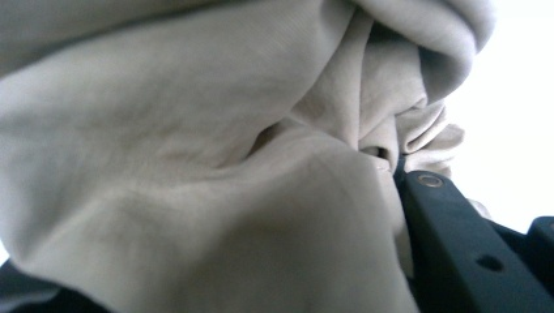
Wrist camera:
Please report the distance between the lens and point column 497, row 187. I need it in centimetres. 22.3 centimetres.
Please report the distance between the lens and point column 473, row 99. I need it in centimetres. 21.7 centimetres.
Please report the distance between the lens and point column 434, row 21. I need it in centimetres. 7.9 centimetres.
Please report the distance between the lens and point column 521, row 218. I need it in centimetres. 22.6 centimetres.
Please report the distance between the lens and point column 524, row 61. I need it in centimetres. 21.7 centimetres.
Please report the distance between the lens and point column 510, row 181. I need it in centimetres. 22.3 centimetres.
